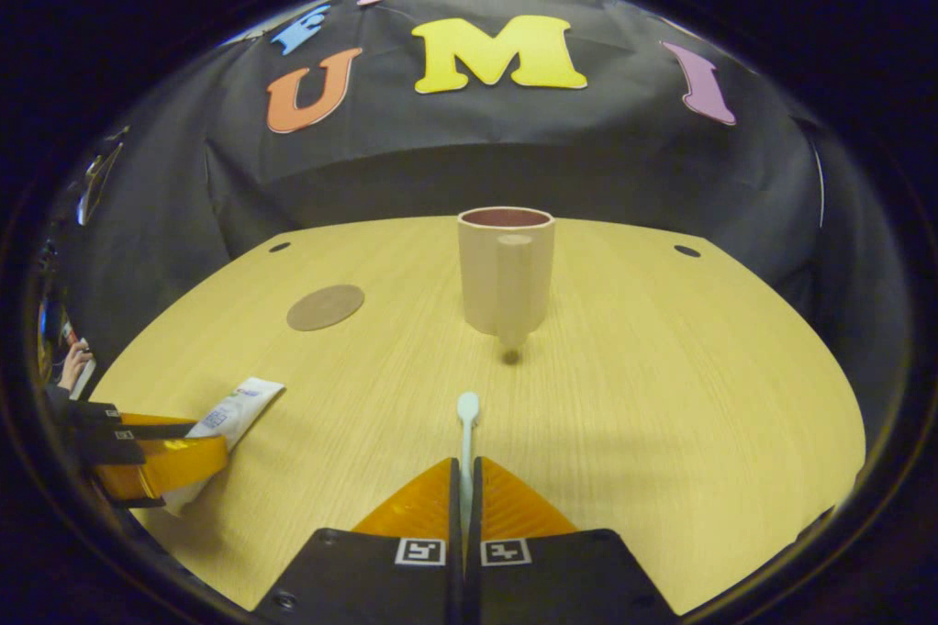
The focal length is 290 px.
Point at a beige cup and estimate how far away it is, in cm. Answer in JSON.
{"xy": [502, 251], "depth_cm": 16.4}
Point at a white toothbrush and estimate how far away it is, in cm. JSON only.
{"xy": [469, 400], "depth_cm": 19.2}
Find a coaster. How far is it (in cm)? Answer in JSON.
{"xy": [330, 304], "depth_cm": 31.4}
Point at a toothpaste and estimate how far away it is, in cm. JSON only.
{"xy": [228, 420], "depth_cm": 16.7}
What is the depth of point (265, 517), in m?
0.12
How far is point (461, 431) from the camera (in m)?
0.18
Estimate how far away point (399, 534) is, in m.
0.07
